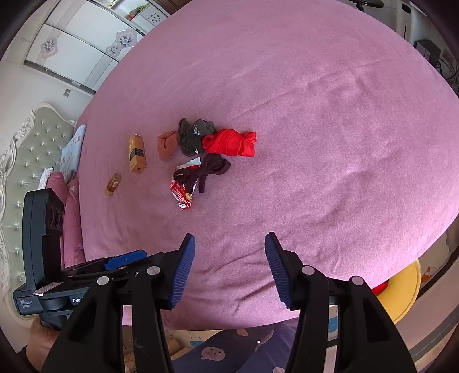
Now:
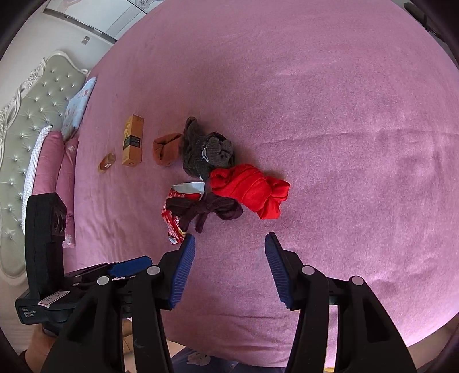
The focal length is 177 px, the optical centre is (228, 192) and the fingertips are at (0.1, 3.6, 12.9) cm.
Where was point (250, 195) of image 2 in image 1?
[231, 142]
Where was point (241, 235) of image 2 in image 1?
[234, 180]
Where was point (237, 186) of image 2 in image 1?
[220, 140]
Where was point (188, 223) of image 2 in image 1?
[193, 186]
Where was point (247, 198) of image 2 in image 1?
[229, 145]
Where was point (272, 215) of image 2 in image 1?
[248, 151]
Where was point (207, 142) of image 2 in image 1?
[196, 123]
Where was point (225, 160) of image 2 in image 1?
[210, 131]
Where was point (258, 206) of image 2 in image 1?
[238, 148]
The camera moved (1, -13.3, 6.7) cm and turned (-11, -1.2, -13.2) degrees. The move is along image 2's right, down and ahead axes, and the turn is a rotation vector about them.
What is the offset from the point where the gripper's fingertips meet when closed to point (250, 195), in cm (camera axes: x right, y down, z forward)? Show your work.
Match in image 1: (231, 142)
Lens distortion: small
Corrected for the turn = (231, 142) rotated by (11, 1.2, 13.2) degrees = (251, 106)
Disparity in y = 106 - 195 = -89 px
Pixels from centre = 106 - 192 = -86 px
Depth = (focal length * move down - pixels from centre * move ahead) / disparity = (177 * (-13.3) - (-86) * 6.7) / (-89) = (-2354.1 - (-576.2)) / (-89) = -1777.9 / (-89) = 20.0 cm
Right of the camera = (x - centre x) * depth / focal length = (250 - 228) * 20.0 / 177 = 2.5 cm
Down from the camera = (y - centre y) * depth / focal length = (195 - 192) * 20.0 / 177 = 0.3 cm
From the fingertips = (right, down, depth) - fingertips = (2.5, 0.3, 20.0) - (0.1, 3.6, 12.9) = (2.4, -3.3, 7.1) cm
If I closed now, would that point be between the fingertips? no
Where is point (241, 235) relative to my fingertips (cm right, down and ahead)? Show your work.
Match in image 1: (234, 180)
Lens distortion: small
Corrected for the turn = (234, 180) rotated by (11, 1.2, 13.2) degrees = (245, 147)
Disparity in y = 147 - 235 = -88 px
Pixels from centre = 147 - 192 = -45 px
Depth = (focal length * move down - pixels from centre * move ahead) / disparity = (177 * (-13.3) - (-45) * 6.7) / (-88) = (-2354.1 - (-301.5)) / (-88) = -2052.6 / (-88) = 23.3 cm
Right of the camera ≈ 1.8 cm
Down from the camera ≈ 5.8 cm
From the fingertips = (right, down, depth) - fingertips = (1.8, 5.8, 23.3) - (0.1, 3.6, 12.9) = (1.7, 2.2, 10.4) cm
If I closed now, would that point be between the fingertips? no
